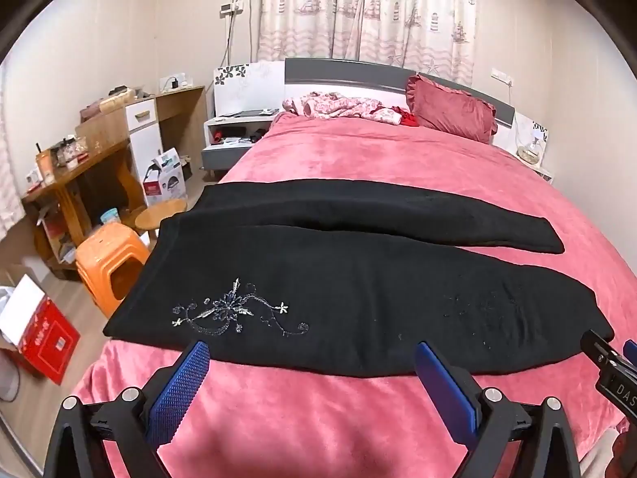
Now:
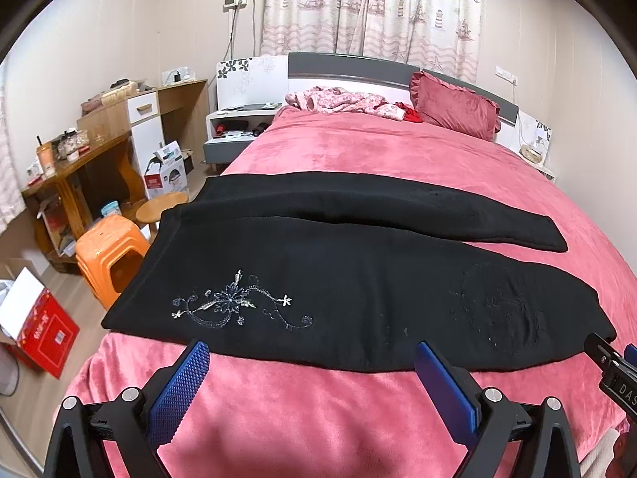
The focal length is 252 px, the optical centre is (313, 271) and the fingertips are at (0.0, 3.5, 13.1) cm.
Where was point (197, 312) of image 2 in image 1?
[196, 320]
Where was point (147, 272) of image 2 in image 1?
[147, 280]
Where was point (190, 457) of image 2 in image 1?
[189, 459]
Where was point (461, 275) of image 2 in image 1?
[456, 279]
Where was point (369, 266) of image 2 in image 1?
[364, 273]
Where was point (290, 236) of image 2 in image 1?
[287, 244]
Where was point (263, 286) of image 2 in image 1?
[260, 294]
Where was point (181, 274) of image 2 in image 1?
[180, 282]
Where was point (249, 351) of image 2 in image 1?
[247, 357]
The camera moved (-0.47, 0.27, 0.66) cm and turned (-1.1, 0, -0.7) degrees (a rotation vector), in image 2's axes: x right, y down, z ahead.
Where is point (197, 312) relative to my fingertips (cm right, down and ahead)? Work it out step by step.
Match in image 1: (196, 320)
Lens distortion: small
With the camera's turn undone = (196, 320) rotated by (1.1, 0, 0.7) degrees = (196, 314)
Disparity in y = 314 − 312 = 2 px, too small to triangulate
Estimated depth ≈ 24.4 cm
Right of the camera ≈ -12.3 cm
Down from the camera ≈ 4.4 cm
From the fingertips = (right, down, depth) − fingertips = (-12.3, 4.4, 24.4) − (0.0, 3.5, 13.1) = (-12.3, 0.9, 11.3) cm
Is that point where the fingertips would close? no
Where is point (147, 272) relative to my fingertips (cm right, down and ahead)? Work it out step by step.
Match in image 1: (147, 280)
Lens distortion: too large to triangulate
Estimated depth ≈ 28.2 cm
Right of the camera ≈ -22.0 cm
Down from the camera ≈ 0.1 cm
From the fingertips = (right, down, depth) − fingertips = (-22.0, 0.1, 28.2) − (0.0, 3.5, 13.1) = (-22.0, -3.4, 15.1) cm
Is that point where the fingertips would close? no
